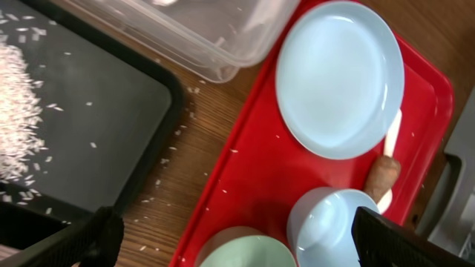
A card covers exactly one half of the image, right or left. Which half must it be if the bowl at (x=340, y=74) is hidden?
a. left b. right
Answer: b
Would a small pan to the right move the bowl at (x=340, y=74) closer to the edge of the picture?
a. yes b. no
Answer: b
